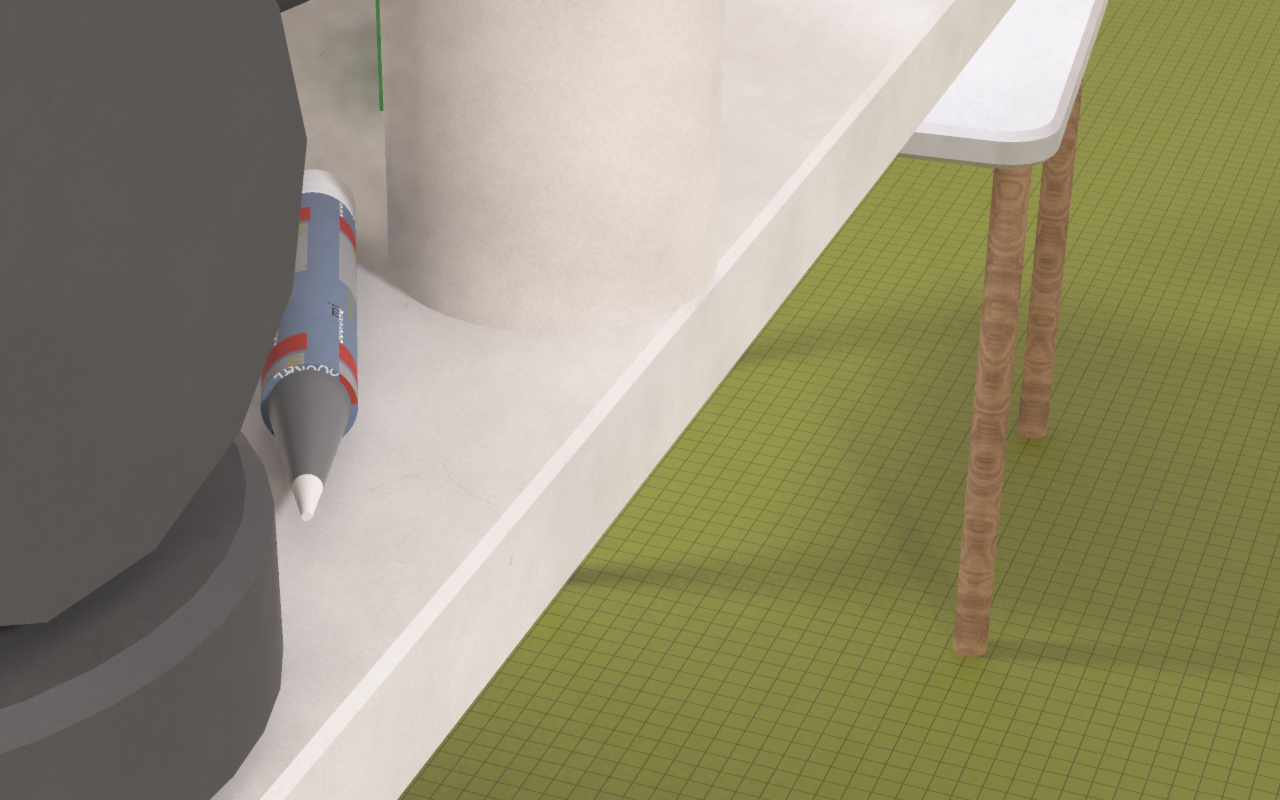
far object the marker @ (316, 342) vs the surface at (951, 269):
the surface at (951, 269)
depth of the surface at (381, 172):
0.6 metres
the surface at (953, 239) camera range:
2.8 metres
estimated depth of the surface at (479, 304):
0.5 metres
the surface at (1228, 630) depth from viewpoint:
2.1 metres
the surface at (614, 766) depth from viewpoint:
1.9 metres
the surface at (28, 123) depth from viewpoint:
0.3 metres
